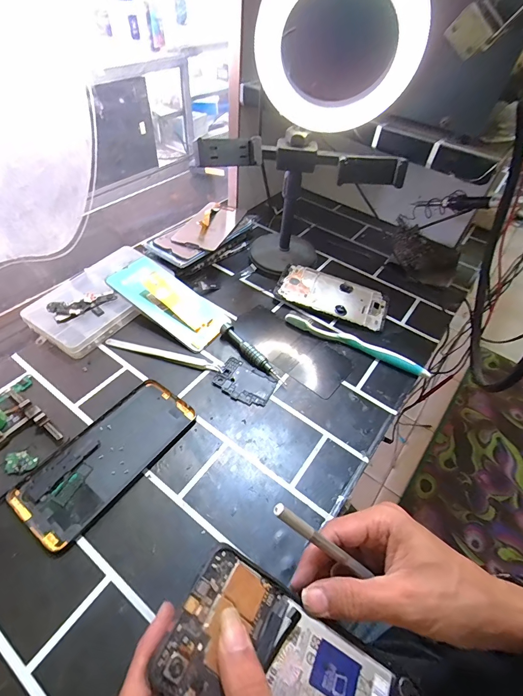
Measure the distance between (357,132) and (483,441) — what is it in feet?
4.141

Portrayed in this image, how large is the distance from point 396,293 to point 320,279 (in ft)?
0.418

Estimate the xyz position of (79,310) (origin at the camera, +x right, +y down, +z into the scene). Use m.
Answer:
(-0.216, -0.044, 0.411)

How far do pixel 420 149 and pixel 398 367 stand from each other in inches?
9.79

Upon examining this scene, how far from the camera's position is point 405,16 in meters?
0.296

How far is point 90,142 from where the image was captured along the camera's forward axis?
16.05 inches

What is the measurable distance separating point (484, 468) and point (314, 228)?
1.084 metres

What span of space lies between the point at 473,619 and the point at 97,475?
0.984 feet

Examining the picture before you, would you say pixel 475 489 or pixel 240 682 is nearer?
pixel 240 682

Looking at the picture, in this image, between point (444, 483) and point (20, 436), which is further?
point (444, 483)

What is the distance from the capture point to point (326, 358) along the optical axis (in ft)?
1.435

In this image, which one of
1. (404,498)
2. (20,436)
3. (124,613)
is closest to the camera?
(124,613)

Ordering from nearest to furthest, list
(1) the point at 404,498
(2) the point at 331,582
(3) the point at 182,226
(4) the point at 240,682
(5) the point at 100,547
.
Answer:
(4) the point at 240,682 < (2) the point at 331,582 < (5) the point at 100,547 < (3) the point at 182,226 < (1) the point at 404,498

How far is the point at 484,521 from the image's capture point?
1.082m

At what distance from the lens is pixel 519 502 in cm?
112.7

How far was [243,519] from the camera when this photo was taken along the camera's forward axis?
1.003 feet

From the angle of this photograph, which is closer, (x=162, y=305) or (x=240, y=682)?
(x=240, y=682)

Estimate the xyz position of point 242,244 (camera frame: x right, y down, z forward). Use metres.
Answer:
(-0.031, -0.170, 0.569)

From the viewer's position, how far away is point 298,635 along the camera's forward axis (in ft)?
0.672

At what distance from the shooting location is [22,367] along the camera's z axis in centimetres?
39.1

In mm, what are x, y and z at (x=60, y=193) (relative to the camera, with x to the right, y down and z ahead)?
(-236, -182, 407)

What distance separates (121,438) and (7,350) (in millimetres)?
190

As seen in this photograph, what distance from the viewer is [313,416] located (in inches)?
14.84
